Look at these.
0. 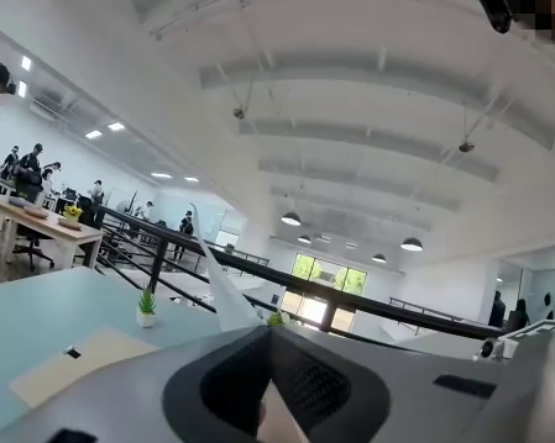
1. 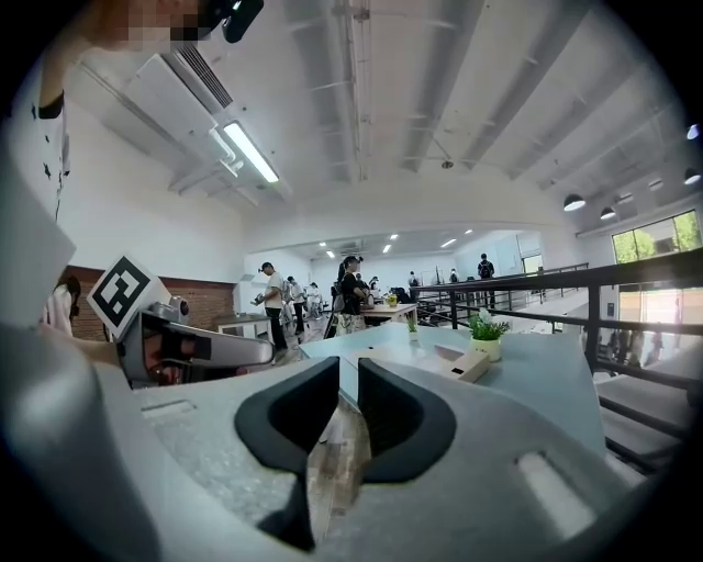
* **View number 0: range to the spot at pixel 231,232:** 5.87 meters
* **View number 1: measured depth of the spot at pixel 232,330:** 3.18 meters
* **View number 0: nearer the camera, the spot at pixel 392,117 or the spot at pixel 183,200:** the spot at pixel 392,117
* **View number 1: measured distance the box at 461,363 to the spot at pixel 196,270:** 3.62 meters
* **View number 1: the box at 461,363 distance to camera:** 0.40 meters
